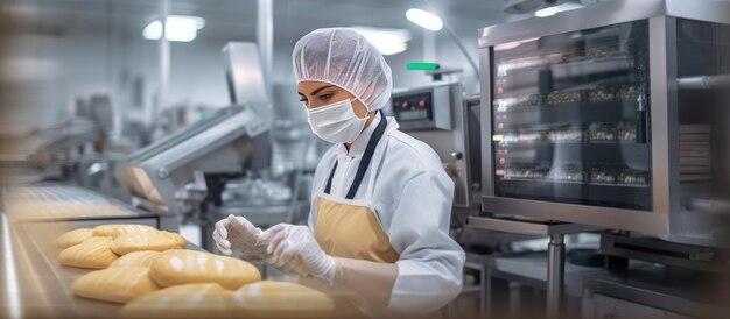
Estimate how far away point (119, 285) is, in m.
0.87
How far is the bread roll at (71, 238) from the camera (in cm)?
127.6
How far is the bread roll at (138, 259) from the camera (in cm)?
105.5
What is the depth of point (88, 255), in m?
1.12
